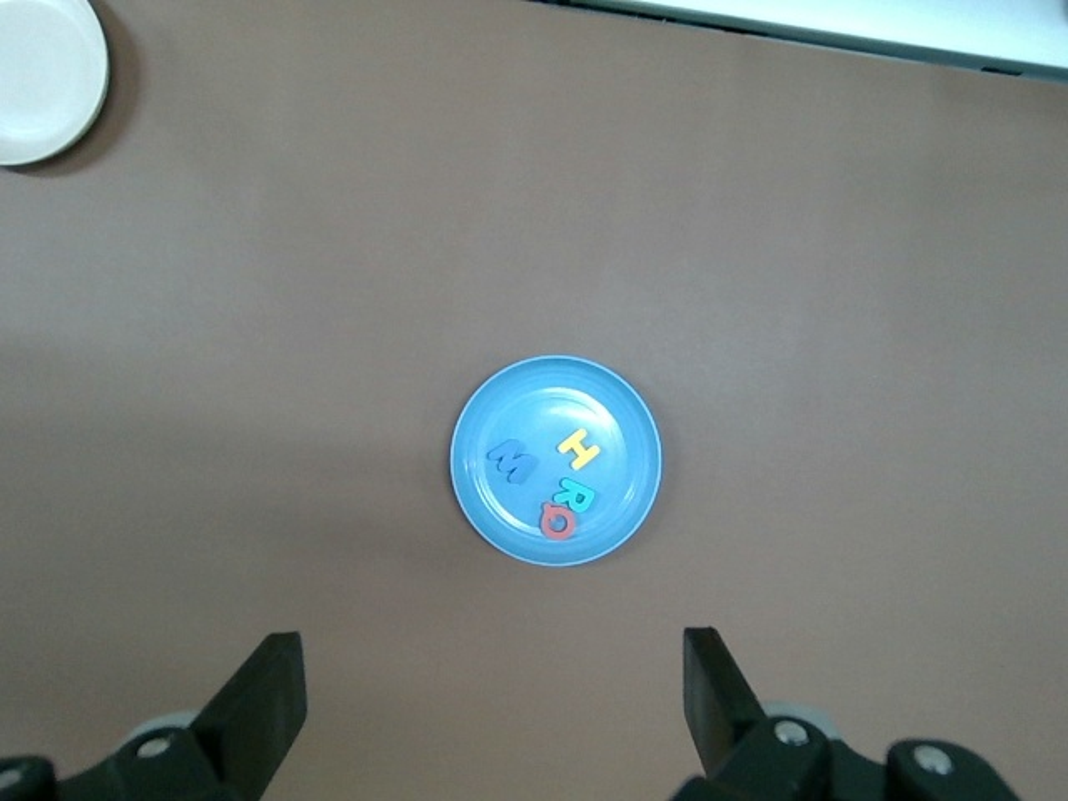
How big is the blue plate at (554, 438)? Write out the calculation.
Real size ≈ 19.5 cm
Opposite edges: (555, 356), (555, 564)
Apparent size = 564 - 356 = 208 px
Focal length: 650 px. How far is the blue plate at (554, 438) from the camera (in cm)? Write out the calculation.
Distance from the camera = focal length × real size / apparent size = 650 × 19.5 / 208 = 60.9 cm
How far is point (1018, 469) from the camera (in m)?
0.60
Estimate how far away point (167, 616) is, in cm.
63.9
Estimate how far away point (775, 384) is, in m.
0.61
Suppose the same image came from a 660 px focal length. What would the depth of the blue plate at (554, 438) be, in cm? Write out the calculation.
Distance from the camera = focal length × real size / apparent size = 660 × 19.5 / 208 = 61.9 cm
